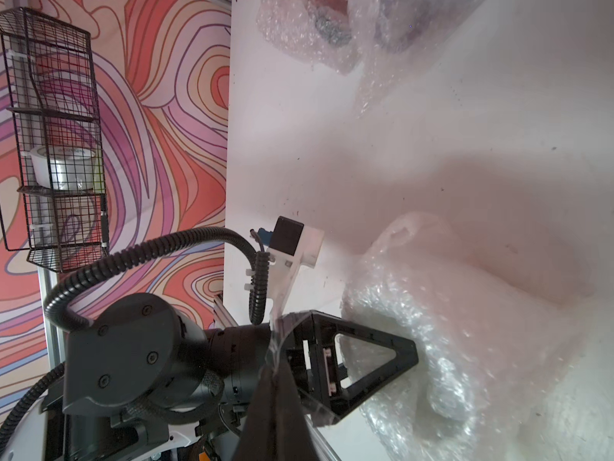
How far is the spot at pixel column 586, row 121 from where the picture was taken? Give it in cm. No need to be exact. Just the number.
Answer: 18
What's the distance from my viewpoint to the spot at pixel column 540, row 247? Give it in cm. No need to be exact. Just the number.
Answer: 20
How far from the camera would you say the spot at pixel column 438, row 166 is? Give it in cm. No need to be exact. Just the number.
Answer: 25
